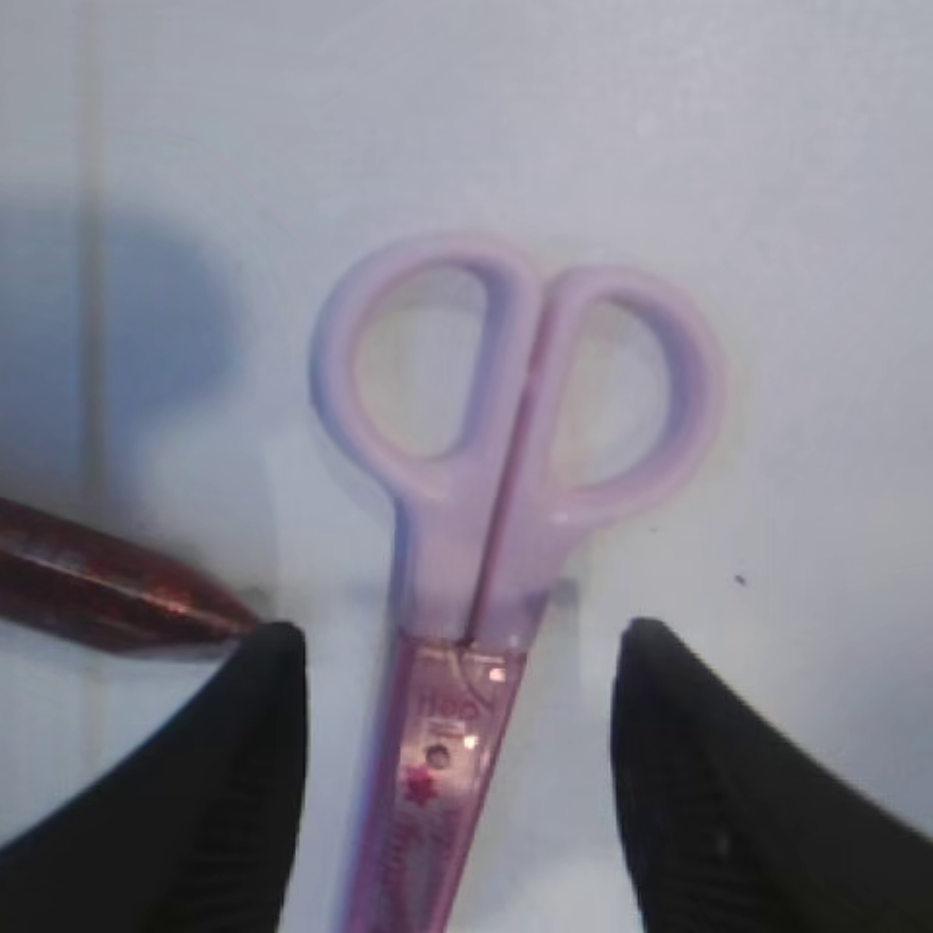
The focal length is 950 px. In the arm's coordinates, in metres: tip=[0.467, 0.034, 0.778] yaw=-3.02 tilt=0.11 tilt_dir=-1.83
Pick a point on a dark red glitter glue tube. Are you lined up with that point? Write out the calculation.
Dark red glitter glue tube: at (16, 564)
Spot straight below the gripper: (457, 648)
Gap right in the image ≈ -0.054 m
Gap up in the image ≈ 0.016 m
Image right, in the arm's axes = (cos(yaw), sin(yaw)) = (cos(-3.02), sin(-3.02)) = (-0.993, -0.121)
Image up, in the arm's axes = (-sin(yaw), cos(yaw)) = (0.121, -0.993)
Move = gap right × image right + gap up × image up = -0.054 × (-0.993, -0.121) + 0.016 × (0.121, -0.993) = (0.056, -0.009) m
New position = tip + move = (0.467, 0.034) + (0.056, -0.009) = (0.523, 0.025) m
Distance to move = √(0.056² + (-0.009)²) = 0.057 m
Lined up (within 0.02 m)? 0.057 ≥ 0.02, so no
